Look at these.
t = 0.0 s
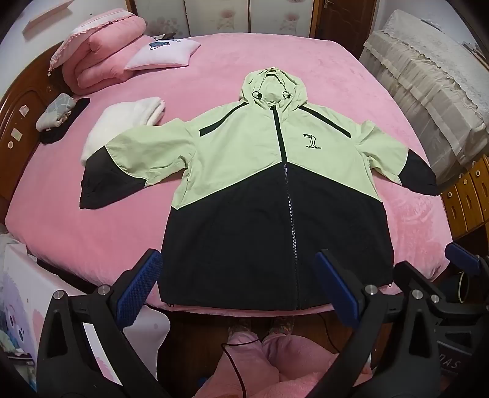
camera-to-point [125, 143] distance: 22.1 in
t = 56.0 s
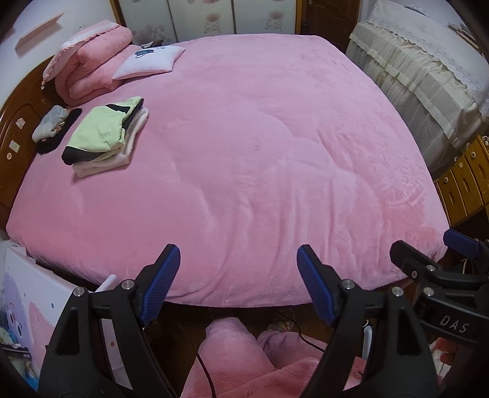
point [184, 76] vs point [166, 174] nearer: Point [166, 174]
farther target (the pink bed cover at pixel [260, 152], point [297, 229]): The pink bed cover at pixel [260, 152]
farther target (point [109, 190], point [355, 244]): Point [109, 190]
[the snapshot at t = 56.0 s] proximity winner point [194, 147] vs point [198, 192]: Point [198, 192]
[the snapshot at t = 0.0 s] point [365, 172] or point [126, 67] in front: Point [365, 172]
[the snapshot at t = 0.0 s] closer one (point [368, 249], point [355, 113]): Point [368, 249]
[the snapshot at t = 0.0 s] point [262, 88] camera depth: 29.6 in
